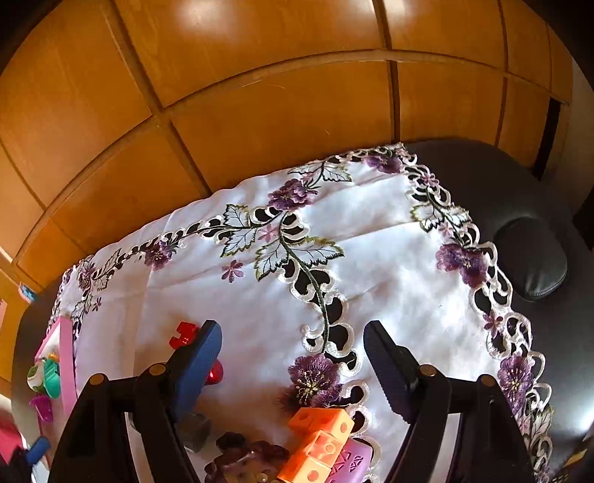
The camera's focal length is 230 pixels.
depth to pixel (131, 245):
32.8 cm
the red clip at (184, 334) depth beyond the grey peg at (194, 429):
6.6 cm
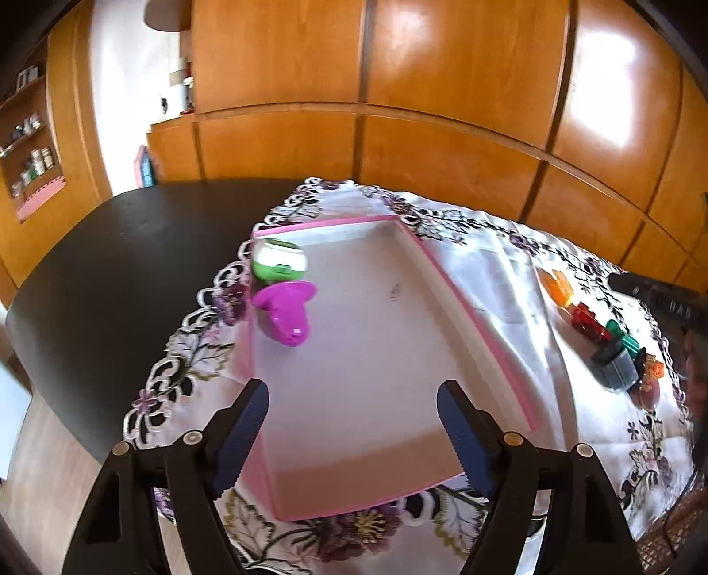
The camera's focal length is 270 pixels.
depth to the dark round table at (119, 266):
30.9 cm
